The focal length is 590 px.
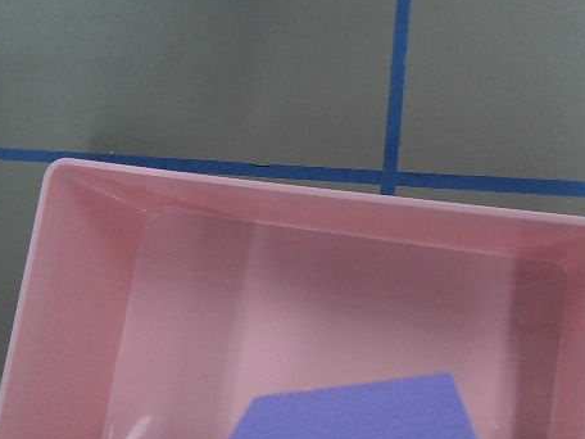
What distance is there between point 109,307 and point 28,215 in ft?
0.416

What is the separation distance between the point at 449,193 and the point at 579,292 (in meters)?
0.105

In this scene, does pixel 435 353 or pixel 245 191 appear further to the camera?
pixel 435 353

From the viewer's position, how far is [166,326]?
0.440 metres

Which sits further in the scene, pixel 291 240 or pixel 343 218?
pixel 291 240

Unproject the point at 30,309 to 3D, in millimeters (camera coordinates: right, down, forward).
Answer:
(-162, 56, 370)

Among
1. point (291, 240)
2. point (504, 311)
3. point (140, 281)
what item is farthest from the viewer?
point (140, 281)

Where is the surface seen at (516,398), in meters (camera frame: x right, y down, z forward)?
(0.138, 0.110, 0.358)

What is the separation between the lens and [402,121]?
16.30 inches

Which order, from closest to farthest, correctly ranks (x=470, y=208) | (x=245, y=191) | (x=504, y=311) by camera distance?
(x=470, y=208) < (x=245, y=191) < (x=504, y=311)

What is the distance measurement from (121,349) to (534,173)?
32.1cm

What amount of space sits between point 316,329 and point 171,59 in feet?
0.807

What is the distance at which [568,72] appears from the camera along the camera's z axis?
38.4 cm

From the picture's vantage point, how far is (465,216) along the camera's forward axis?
29.8cm

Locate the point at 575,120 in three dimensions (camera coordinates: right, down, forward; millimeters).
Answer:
(182, -64, 378)

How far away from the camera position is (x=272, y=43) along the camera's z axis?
456mm

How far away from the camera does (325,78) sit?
438 millimetres

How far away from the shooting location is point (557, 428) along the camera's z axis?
0.341m

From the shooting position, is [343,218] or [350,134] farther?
[350,134]

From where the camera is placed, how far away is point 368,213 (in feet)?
1.099

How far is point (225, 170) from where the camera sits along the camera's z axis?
452mm

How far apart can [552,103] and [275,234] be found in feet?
0.676

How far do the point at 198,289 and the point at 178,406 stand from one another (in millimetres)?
85
